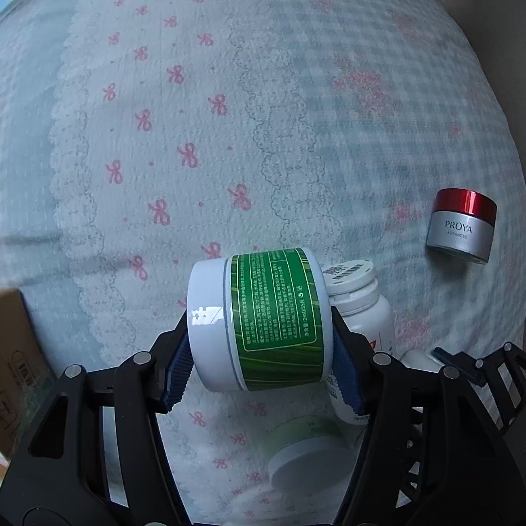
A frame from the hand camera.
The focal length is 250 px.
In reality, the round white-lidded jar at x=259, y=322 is five centimetres wide.
